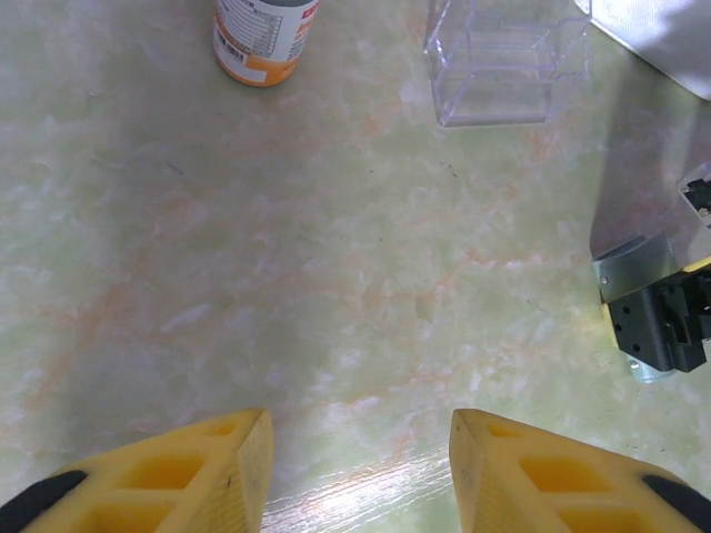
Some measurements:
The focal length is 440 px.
range the point at column 274, row 508 to the point at column 252, row 513 (cm) = 20.3
measured depth of the point at column 587, row 446 (cm) = 7.2
3D dist the point at column 209, row 96 to the point at column 587, row 446 (cm) = 27.3
